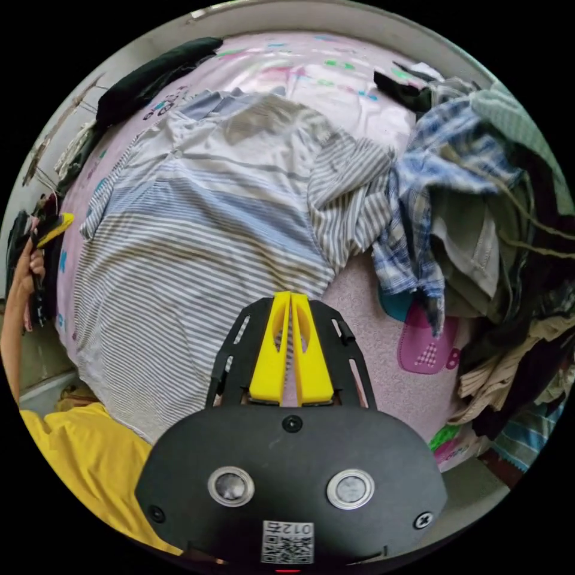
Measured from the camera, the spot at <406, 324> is 19.5 cm away.
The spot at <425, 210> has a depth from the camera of 12.5 cm.
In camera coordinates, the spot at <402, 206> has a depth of 15.3 cm.
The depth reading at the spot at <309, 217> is 18.8 cm.
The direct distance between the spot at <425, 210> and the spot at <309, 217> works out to 13.1 cm.
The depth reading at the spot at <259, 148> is 18.0 cm.
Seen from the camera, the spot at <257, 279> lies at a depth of 19.4 cm.
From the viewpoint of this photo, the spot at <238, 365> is 6.7 cm away.
